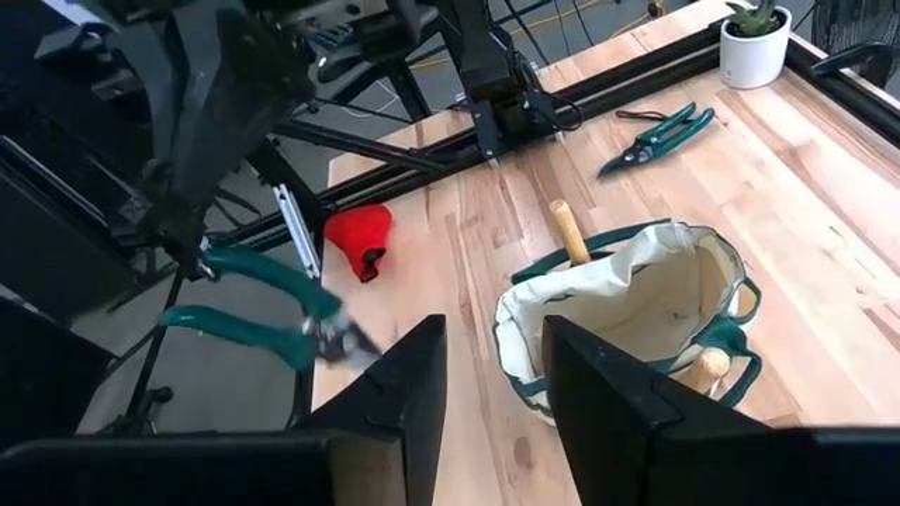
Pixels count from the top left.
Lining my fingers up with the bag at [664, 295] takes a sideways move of 0.17 m to the right.
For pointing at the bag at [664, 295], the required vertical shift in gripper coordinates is down.
